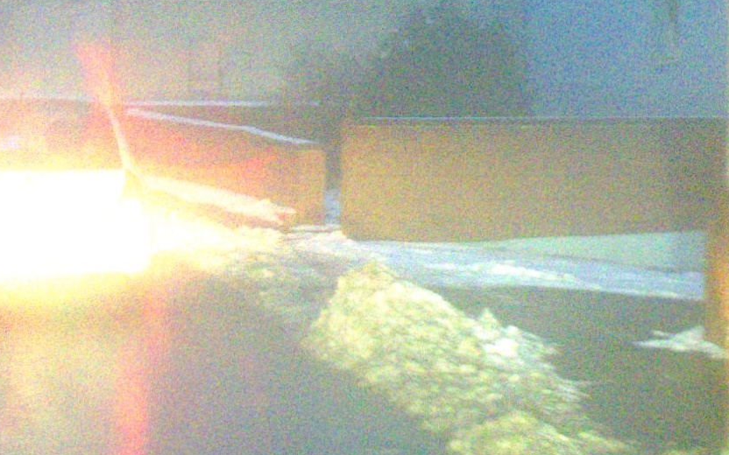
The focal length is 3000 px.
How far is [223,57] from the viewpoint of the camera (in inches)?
1589

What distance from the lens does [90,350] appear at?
58.5 feet

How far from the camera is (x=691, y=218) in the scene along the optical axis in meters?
26.2

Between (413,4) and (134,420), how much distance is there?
23.8 metres

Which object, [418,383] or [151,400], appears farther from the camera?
[151,400]

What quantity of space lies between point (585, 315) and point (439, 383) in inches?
153

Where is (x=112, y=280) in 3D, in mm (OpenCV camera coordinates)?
(-1499, 313, 17829)

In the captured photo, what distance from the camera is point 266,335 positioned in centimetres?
1752

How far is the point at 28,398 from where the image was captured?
17808 millimetres

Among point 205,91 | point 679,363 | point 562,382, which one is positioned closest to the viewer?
point 562,382

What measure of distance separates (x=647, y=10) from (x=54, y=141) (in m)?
21.0

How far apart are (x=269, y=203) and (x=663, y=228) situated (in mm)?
5277

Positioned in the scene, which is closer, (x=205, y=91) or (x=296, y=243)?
(x=296, y=243)

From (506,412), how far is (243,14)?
91.1 feet

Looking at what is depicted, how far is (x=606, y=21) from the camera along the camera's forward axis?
3955cm

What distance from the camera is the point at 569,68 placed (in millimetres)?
40900

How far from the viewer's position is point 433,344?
15617mm

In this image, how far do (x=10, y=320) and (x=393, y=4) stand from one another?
78.4ft

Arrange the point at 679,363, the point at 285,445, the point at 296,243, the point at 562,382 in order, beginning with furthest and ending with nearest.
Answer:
the point at 296,243, the point at 679,363, the point at 562,382, the point at 285,445

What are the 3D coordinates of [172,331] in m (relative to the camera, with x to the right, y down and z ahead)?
(-1.14, 0.61, 17.81)

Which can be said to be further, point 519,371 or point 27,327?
point 27,327

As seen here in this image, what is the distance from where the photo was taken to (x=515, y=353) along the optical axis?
1558cm

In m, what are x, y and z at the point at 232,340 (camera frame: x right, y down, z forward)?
(-0.77, 0.66, 17.61)
